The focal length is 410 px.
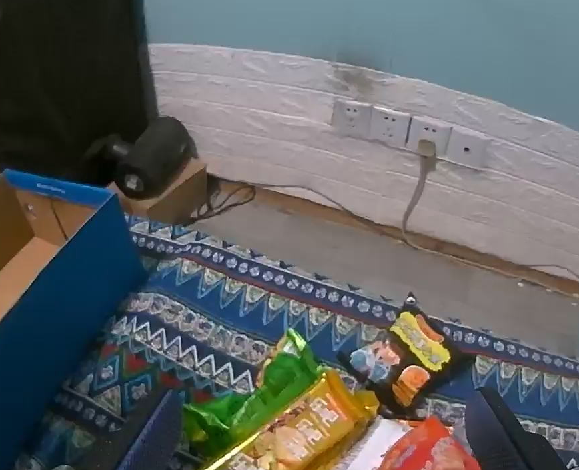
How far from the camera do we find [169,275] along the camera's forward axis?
0.418 meters

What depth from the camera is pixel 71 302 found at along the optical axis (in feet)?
1.110

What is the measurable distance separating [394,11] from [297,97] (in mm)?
296

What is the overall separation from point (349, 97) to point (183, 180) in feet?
1.516

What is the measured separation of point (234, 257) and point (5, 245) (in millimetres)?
329

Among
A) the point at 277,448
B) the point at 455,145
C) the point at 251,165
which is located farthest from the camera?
the point at 251,165

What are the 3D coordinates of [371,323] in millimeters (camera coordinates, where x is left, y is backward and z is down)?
(-79, -384, 85)

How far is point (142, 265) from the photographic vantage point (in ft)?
1.430

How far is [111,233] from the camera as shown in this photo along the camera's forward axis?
0.377 meters

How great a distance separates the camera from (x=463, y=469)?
0.215 m

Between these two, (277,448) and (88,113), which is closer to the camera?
(277,448)

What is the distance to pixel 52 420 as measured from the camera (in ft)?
1.002

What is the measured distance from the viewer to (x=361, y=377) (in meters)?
0.338

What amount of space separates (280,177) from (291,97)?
9.08 inches

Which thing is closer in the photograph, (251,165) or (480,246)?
(480,246)

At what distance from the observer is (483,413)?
3.54 inches

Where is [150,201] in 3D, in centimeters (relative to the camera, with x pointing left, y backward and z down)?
(33.8, -96.3, -8.8)

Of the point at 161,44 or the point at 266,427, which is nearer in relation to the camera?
the point at 266,427

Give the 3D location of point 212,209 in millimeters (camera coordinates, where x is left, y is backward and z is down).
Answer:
(209, -1105, -71)

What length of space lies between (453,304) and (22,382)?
84.4cm

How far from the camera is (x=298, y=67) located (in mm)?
846

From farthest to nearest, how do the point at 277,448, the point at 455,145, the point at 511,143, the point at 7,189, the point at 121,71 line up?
the point at 121,71 > the point at 455,145 > the point at 511,143 > the point at 7,189 > the point at 277,448

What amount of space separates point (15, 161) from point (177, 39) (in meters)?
0.472
